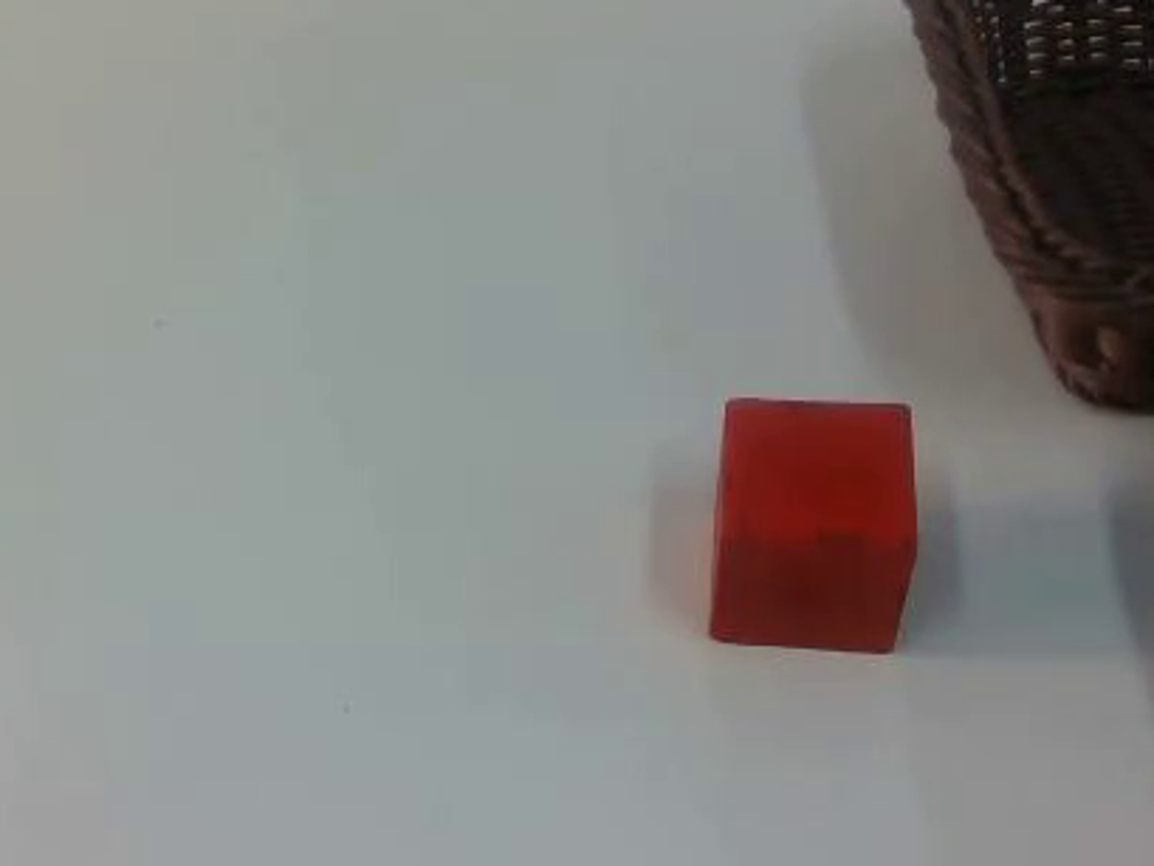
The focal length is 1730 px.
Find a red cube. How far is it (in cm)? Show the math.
Location: (816, 540)
Edge pixels: (810, 646), (822, 403)
Size in pixels = sqrt((822 - 810)^2 + (646 - 403)^2) = 243 px
True size: about 6.6 cm
Depth = focal length * true size / size in pixels = 1730 * 6.6 / 243 = 47.0 cm
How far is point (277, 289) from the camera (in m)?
0.591
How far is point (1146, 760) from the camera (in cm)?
44.5
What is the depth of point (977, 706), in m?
0.460
